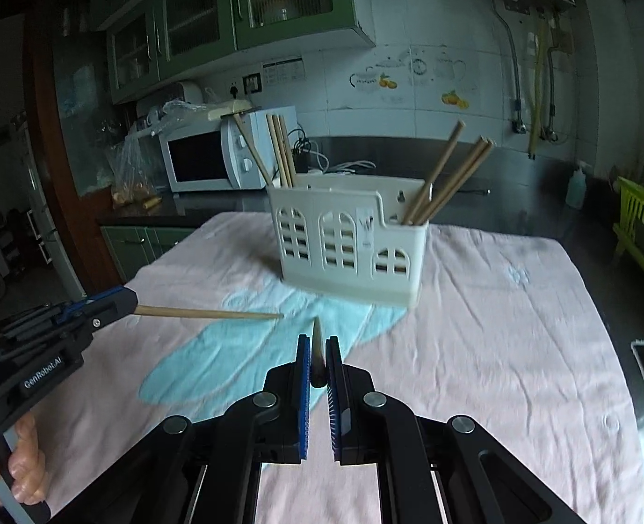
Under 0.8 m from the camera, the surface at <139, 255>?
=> no
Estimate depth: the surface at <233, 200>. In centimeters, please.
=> 83.3
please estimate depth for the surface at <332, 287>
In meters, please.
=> 0.370
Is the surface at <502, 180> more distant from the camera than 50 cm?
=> yes
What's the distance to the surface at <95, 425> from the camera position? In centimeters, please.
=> 20.2
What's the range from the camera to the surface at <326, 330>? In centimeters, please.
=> 32.3
